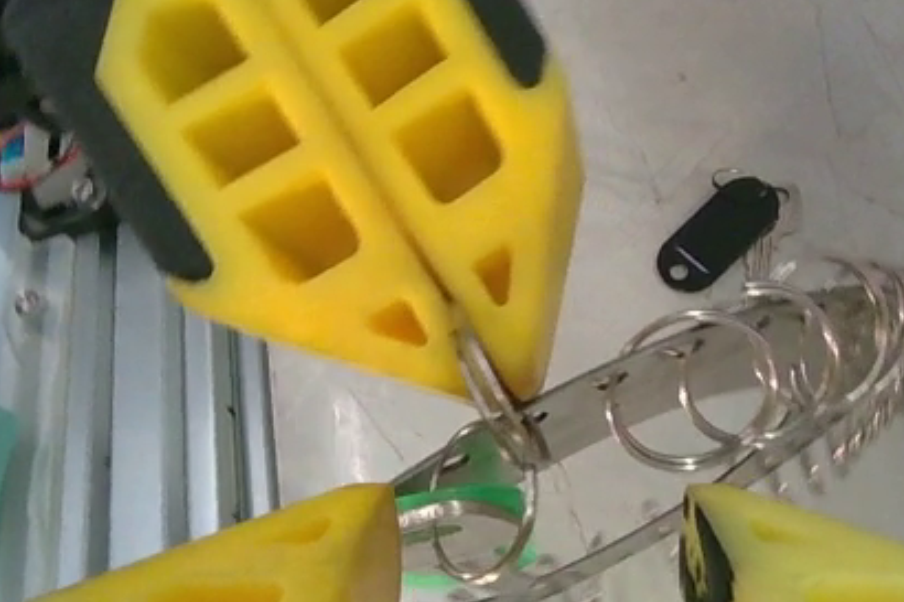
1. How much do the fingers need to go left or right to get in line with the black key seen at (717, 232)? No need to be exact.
62 mm right.
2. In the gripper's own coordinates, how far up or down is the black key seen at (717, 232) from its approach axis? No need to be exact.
65 mm down.
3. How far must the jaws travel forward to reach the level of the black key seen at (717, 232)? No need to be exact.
190 mm.
